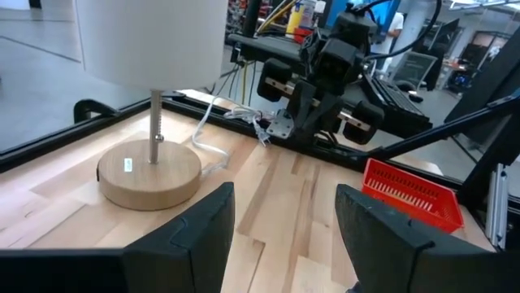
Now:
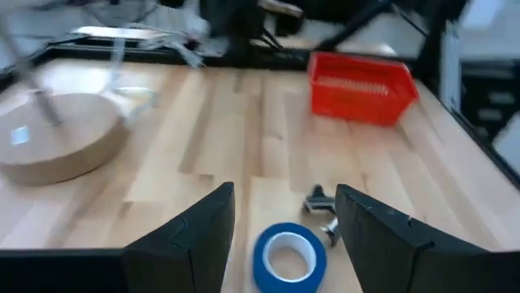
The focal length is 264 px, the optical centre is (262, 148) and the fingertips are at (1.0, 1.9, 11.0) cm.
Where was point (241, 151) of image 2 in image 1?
[292, 228]
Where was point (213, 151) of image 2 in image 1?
[267, 221]
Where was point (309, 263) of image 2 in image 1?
out of view
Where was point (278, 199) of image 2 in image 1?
[319, 284]
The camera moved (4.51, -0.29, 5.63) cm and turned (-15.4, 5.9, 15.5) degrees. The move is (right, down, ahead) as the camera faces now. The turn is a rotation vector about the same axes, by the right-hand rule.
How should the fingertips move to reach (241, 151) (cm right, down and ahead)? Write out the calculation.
In image 1: (292, 228)
Lens distortion: small
Without the rotation = (292, 228) rotated by (15.4, -5.9, -15.5) degrees = (274, 148)
Disparity in x = 274 - 241 = 33 px
Pixels from centre = 274 - 262 = 12 px
Depth = (focal length * move right - pixels from centre * move ahead) / disparity = (264 * 4.51 - 12 * 5.63) / 33 = (1190.64 - 67.56) / 33 = 1123.08 / 33 = 34.0 cm
Right of the camera = (x - centre x) * depth / focal length = (241 - 262) * 34.0 / 264 = -2.7 cm
Down from the camera = (y - centre y) * depth / focal length = (151 - 148) * 34.0 / 264 = 0.4 cm
Offset = (right, down, depth) - fingertips = (-2.7, 0.4, 34.0) - (1.0, 1.9, 11.0) = (-3.7, -1.5, 23.0) cm
Between the fingers? no
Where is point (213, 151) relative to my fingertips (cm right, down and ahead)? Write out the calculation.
In image 1: (267, 221)
Lens distortion: small
Without the rotation = (267, 221) rotated by (15.4, -5.9, -15.5) degrees = (250, 149)
Disparity in x = 250 - 213 = 37 px
Pixels from centre = 250 - 262 = -12 px
Depth = (focal length * move right - pixels from centre * move ahead) / disparity = (264 * 4.51 - (-12) * 5.63) / 37 = (1190.64 - (-67.56)) / 37 = 1258.2 / 37 = 34.0 cm
Right of the camera = (x - centre x) * depth / focal length = (213 - 262) * 34.0 / 264 = -6.3 cm
Down from the camera = (y - centre y) * depth / focal length = (151 - 148) * 34.0 / 264 = 0.4 cm
Offset = (right, down, depth) - fingertips = (-6.3, 0.4, 34.0) - (1.0, 1.9, 11.0) = (-7.3, -1.5, 23.0) cm
Between the fingers? no
